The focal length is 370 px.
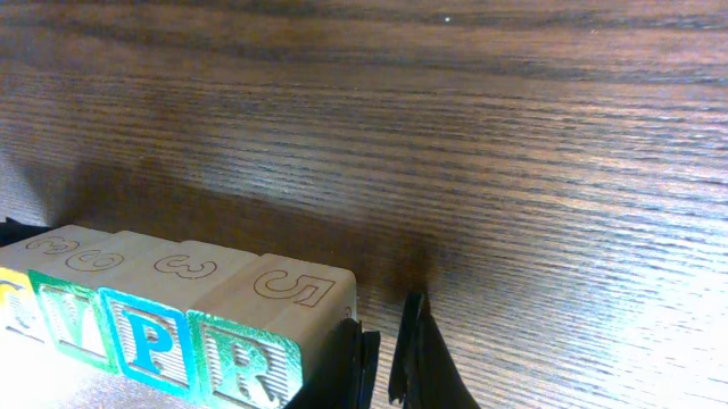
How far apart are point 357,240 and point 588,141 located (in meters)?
0.06

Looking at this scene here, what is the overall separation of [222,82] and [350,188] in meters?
0.04

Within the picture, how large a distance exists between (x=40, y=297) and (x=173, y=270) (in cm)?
4.2

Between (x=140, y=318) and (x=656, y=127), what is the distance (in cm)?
11.8

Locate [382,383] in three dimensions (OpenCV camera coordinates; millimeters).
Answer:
(7, 54, 110)

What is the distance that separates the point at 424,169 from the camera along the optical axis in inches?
3.33

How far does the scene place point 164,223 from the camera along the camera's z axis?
0.12m

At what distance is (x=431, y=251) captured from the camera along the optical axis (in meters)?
0.09

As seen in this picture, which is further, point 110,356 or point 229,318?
point 110,356

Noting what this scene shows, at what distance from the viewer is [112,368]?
0.10 metres

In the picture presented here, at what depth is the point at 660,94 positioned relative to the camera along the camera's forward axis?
0.07 m

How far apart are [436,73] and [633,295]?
0.06m

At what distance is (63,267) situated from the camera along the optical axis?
0.10 m

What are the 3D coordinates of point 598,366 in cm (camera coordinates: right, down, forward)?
(5.5, 3.8, 8.4)

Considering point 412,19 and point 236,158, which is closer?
point 412,19

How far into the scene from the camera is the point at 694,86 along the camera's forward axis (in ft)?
0.21

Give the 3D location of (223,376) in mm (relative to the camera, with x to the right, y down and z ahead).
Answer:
(-32, 40, 84)

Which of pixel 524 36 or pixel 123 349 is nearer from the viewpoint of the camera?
pixel 524 36

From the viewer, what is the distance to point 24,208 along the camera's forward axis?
15.1 cm

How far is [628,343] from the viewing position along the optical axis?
0.08 m

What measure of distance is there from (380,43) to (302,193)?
0.04m
